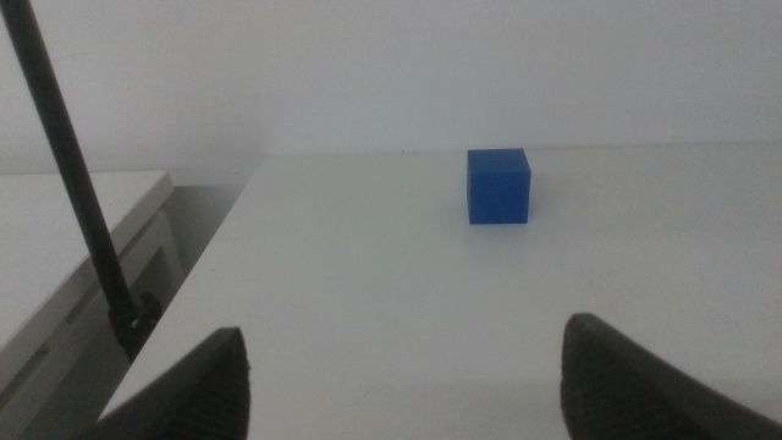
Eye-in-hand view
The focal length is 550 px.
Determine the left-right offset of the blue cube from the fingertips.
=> right 8.5 centimeters
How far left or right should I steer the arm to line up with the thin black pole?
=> left 23.4 centimeters
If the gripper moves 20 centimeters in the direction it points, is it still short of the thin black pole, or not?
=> yes
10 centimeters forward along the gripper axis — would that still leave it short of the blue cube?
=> yes
